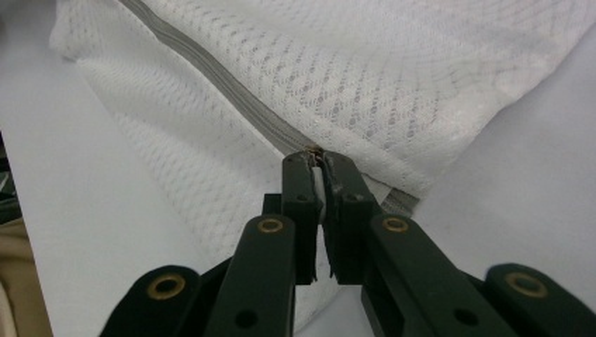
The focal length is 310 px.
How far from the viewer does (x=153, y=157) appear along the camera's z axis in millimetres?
181

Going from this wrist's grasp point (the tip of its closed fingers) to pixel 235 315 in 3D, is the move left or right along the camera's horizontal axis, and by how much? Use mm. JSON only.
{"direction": "left", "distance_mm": 19}

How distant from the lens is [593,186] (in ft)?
0.356

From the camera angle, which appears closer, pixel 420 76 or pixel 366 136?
pixel 366 136

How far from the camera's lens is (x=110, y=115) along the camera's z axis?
0.209 meters

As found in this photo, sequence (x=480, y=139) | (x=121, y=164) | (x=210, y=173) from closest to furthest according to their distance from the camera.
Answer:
1. (x=480, y=139)
2. (x=210, y=173)
3. (x=121, y=164)

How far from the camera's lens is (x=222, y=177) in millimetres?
154

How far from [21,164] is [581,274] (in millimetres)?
323

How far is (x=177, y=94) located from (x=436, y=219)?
0.157 metres

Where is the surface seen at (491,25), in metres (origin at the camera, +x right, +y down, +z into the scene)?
(0.087, -0.065, 0.136)

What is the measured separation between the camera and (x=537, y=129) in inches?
4.74

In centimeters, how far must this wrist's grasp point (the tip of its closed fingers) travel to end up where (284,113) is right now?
3.3

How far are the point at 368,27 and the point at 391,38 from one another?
0.049 ft

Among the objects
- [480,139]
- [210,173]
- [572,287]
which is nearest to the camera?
[572,287]

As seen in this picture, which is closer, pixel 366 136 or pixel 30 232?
pixel 366 136

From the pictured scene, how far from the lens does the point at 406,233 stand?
6.8 cm

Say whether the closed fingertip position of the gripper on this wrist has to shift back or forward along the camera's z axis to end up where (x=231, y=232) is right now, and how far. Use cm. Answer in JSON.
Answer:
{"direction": "forward", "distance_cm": 2.8}

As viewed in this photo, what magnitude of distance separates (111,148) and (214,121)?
0.085m

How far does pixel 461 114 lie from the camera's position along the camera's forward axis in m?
0.109

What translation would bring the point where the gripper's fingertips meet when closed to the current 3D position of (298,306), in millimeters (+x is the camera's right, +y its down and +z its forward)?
(-8, 45, 4)

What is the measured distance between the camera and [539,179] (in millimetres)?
115

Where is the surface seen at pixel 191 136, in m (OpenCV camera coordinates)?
(-0.059, -0.018, 0.173)

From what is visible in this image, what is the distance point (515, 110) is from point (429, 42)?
4.9 cm

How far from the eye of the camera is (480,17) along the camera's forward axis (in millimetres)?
139

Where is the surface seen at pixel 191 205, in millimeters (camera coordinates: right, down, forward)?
(-55, 19, 159)

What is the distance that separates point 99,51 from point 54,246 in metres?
0.145

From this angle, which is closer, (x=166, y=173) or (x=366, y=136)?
(x=366, y=136)
